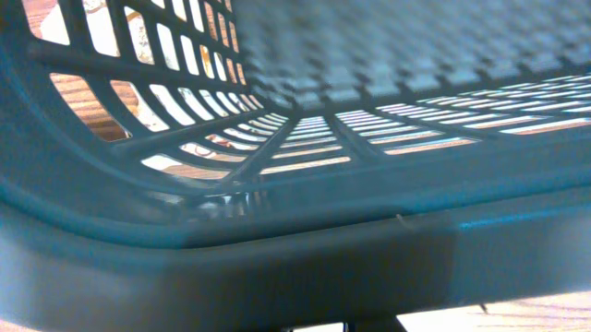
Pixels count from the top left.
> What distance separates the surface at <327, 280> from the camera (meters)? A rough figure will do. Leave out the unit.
0.06
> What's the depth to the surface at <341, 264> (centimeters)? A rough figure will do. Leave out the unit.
6
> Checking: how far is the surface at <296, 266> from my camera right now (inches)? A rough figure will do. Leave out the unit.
2
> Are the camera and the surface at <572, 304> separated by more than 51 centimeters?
no
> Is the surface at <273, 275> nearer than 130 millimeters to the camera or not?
yes
